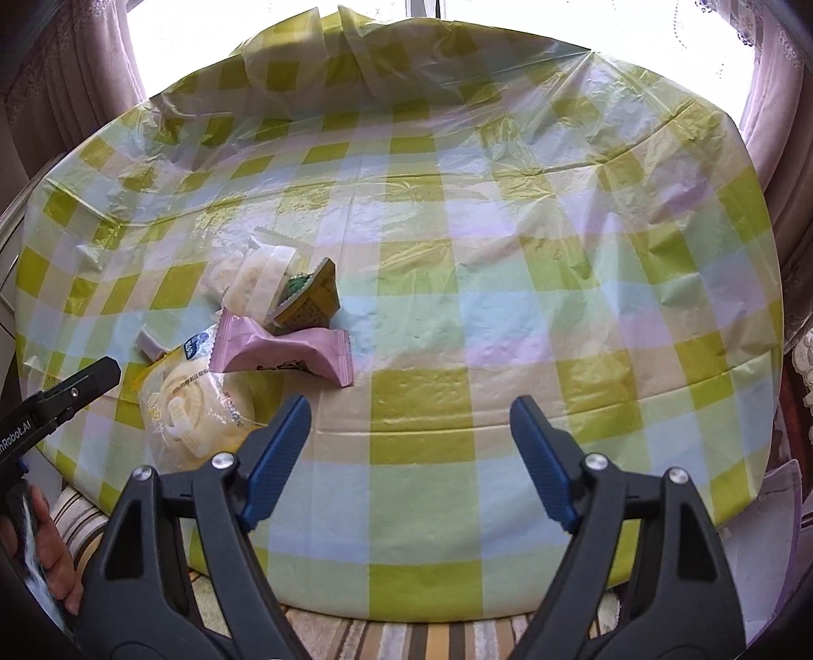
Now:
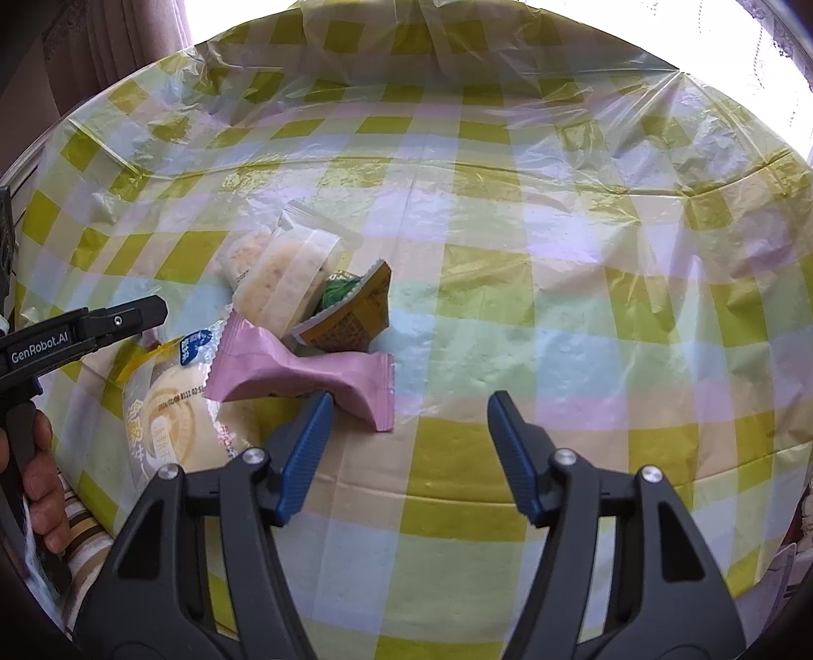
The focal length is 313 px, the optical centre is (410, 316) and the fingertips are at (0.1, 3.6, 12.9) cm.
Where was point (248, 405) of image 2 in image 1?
[242, 378]
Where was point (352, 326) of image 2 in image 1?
[311, 308]
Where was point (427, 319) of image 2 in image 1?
[371, 300]
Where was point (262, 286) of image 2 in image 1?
[243, 292]
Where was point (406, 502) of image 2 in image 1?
[371, 438]
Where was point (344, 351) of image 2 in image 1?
[309, 328]
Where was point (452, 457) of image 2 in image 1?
[403, 397]
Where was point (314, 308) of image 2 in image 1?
[283, 300]
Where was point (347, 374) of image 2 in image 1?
[313, 342]
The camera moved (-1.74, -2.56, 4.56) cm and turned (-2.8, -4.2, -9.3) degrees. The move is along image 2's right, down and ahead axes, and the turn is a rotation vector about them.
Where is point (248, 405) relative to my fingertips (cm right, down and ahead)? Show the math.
Same point in image 1: (242, 378)
Lens distortion: too large to triangulate
Estimated depth: about 12.1 cm
Right of the camera: about -7.2 cm
Down from the camera: about 4.0 cm
Offset = (right, down, depth) - fingertips = (-7.2, 4.0, 12.1) - (0.1, 3.6, 12.9) = (-7.3, 0.4, -0.8) cm
Would the fingertips close on that exact spot? no
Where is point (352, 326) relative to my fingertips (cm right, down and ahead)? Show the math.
Same point in image 1: (311, 308)
Lens distortion: small
Corrected for the turn = (311, 308) rotated by (2.8, 4.2, 9.3) degrees = (339, 279)
Parallax in y = 279 - 326 = -47 px
Pixels from centre = 279 - 316 = -37 px
Depth = (focal length * move down - pixels from centre * move ahead) / parallax = (313 * (-2.56) - (-37) * 4.56) / (-47) = (-801.28 - (-168.72)) / (-47) = -632.56 / (-47) = 13.5 cm
Right of the camera = (x - centre x) * depth / focal length = (352 - 410) * 13.5 / 313 = -2.5 cm
Down from the camera = (y - centre y) * depth / focal length = (326 - 316) * 13.5 / 313 = 0.4 cm
Offset = (right, down, depth) - fingertips = (-2.5, 0.4, 13.5) - (0.1, 3.6, 12.9) = (-2.6, -3.2, 0.6) cm
Would the fingertips close on that exact spot? no
